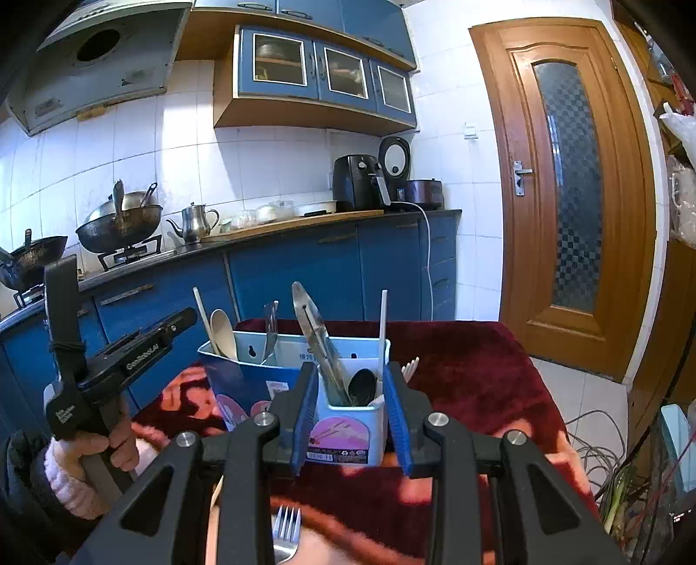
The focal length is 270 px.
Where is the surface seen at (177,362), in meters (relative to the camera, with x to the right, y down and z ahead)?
(-0.457, 0.162, 0.592)

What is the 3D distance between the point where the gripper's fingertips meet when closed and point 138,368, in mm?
145

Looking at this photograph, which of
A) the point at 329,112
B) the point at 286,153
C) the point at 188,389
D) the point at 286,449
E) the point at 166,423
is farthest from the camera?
the point at 286,153

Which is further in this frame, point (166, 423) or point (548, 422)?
point (166, 423)

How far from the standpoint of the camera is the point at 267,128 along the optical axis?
3.523ft

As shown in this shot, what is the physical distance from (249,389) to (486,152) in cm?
148.9

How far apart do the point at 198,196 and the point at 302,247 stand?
61.1 cm

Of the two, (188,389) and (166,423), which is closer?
(166,423)

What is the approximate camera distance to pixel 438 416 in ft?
0.258

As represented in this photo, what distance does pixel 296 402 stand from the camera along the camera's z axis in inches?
3.53

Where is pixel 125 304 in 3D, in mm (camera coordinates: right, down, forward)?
(-539, 8, 478)

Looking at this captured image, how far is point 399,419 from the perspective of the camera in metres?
0.084

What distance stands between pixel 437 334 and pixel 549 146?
1185 millimetres

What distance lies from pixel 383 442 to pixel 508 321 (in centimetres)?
136.3

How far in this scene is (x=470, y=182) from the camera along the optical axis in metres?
1.252

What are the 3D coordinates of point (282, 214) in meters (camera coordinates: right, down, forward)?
(-0.273, -0.358, 1.038)

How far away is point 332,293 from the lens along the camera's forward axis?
90.7 cm

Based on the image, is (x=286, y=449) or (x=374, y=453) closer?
(x=286, y=449)

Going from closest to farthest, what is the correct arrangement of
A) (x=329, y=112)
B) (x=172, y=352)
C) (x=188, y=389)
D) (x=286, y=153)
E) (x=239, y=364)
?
(x=239, y=364) < (x=188, y=389) < (x=172, y=352) < (x=329, y=112) < (x=286, y=153)

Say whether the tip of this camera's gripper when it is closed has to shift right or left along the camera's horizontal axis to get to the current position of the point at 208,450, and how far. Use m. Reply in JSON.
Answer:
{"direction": "left", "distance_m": 0.045}

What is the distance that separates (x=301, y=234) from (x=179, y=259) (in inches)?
14.51

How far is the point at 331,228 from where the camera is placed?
2.773 feet

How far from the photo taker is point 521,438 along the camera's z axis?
0.063 meters

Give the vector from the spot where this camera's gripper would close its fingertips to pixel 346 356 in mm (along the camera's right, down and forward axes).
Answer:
(-3, 18, 133)

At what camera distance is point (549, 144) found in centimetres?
82.6

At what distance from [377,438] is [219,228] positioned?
1.065m

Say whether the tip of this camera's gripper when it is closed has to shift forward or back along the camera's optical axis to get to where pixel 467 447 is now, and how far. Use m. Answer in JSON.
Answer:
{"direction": "back", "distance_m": 0.066}
